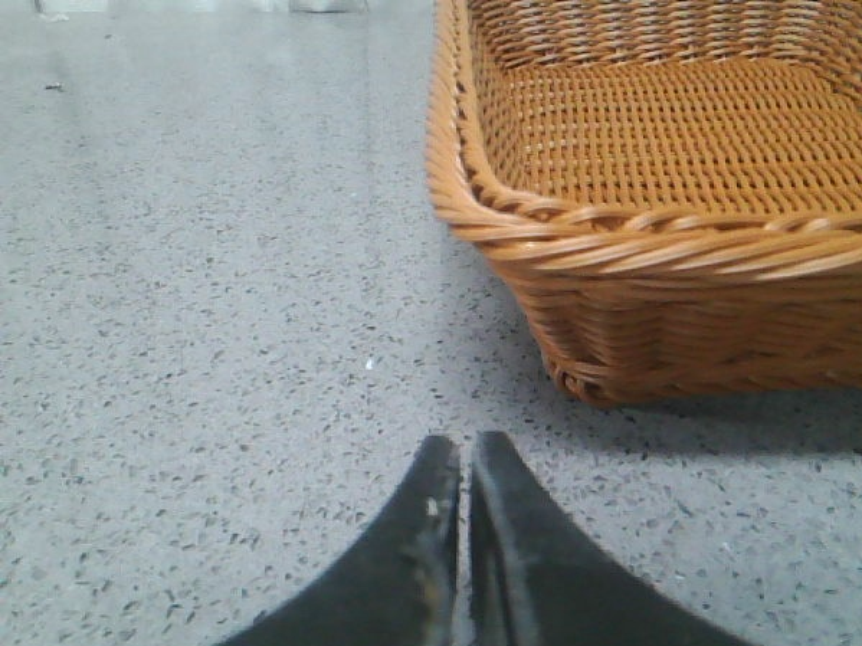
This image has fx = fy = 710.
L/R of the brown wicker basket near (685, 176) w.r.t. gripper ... right
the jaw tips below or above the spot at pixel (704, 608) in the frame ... above
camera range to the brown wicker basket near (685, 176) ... 11.7 in
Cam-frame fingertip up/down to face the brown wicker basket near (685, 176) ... up
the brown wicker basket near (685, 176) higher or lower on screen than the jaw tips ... higher
